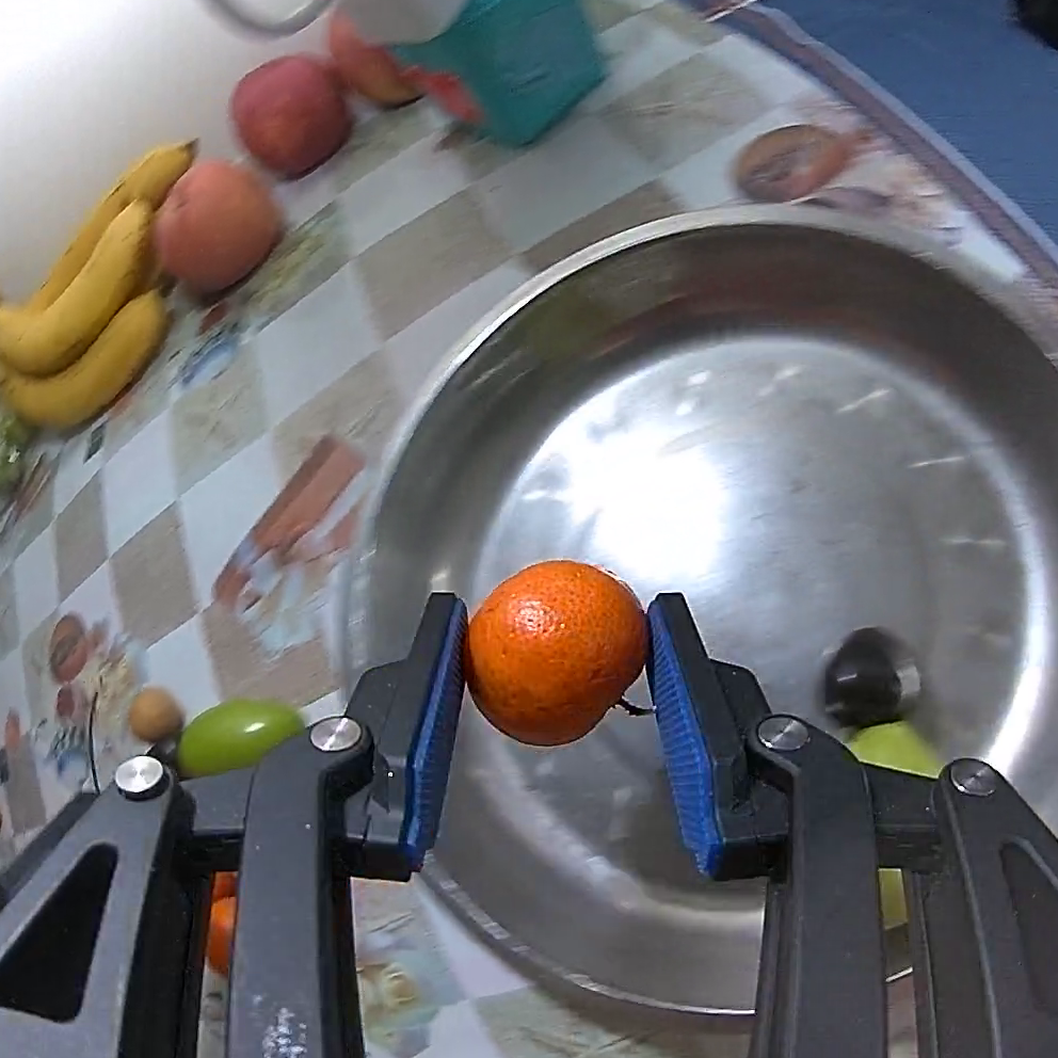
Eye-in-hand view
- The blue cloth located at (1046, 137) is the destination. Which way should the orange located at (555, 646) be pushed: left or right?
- Right.
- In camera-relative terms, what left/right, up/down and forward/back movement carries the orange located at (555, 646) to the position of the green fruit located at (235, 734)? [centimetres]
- Left 11.2 cm; down 6.8 cm; forward 9.0 cm.
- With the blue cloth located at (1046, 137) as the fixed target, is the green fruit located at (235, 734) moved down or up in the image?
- Up.
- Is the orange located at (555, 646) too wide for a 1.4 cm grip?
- Yes.
